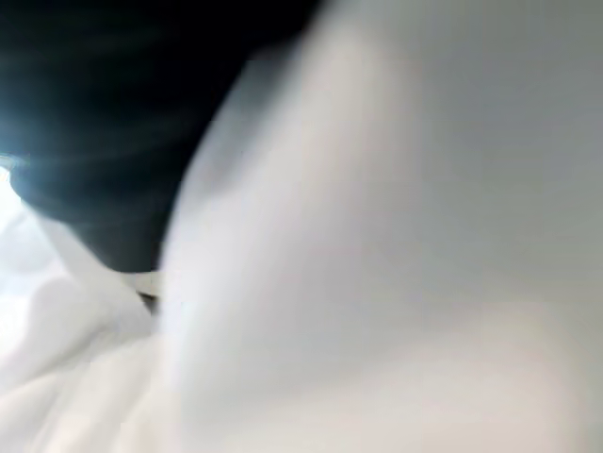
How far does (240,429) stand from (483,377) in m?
0.08

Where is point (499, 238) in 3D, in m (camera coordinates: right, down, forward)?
(0.048, 0.000, 0.066)

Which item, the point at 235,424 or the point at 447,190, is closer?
the point at 447,190

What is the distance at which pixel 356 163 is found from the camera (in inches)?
2.61

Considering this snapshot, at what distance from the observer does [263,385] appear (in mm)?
81

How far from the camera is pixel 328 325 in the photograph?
0.234ft

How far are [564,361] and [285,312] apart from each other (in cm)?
9.3

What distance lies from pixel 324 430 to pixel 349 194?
0.06 meters

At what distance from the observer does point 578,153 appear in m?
0.06

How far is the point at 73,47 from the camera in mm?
84

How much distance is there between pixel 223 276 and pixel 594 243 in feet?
0.32

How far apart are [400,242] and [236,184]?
4.5 cm

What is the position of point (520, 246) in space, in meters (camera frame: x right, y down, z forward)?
(0.053, 0.002, 0.066)

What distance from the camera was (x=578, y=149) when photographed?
0.184ft

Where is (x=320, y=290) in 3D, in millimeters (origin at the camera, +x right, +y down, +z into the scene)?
(7, 13, 70)

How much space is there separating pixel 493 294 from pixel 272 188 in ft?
0.19

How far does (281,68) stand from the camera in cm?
7.8

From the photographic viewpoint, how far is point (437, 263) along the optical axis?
0.214ft

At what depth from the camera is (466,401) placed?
0.392 feet
